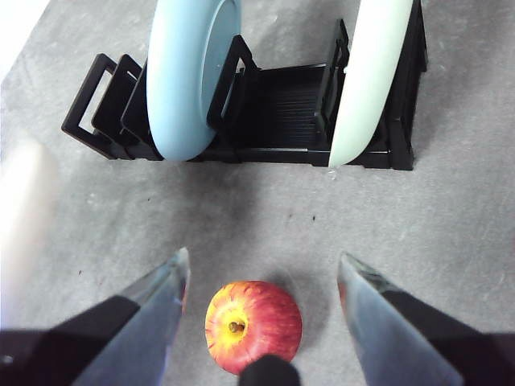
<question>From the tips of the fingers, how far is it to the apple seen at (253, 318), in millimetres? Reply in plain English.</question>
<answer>The apple seen at (253, 318) lies roughly 141 mm from the fingertips.</answer>
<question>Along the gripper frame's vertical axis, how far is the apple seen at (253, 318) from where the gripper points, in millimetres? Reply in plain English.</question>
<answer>The up/down move of the end effector in its own frame that lines it up with the apple seen at (253, 318) is 105 mm down.</answer>
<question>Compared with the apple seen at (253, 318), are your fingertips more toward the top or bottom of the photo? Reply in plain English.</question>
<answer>The fingertips are closer to the top edge than the apple seen at (253, 318).</answer>
